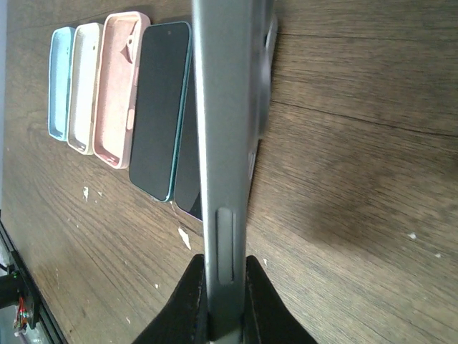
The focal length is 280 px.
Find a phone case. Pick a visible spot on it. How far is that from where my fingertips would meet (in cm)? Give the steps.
Where the fingertips would meet: at (232, 272), depth ≈ 9.5 cm
Phone case: at (88, 34), depth ≈ 34.1 cm
Ahead = object depth − fingertip depth = 34.1 − 9.5 = 24.6 cm
Right of the fingertips ≈ -17.3 cm
Down from the fingertips ≈ -20.4 cm
Distance = √(ahead² + right² + down²) = √(24.6² + (-17.3)² + (-20.4)²) = 36.3 cm
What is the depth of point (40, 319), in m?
0.52
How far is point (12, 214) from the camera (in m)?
0.65
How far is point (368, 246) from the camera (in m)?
0.14
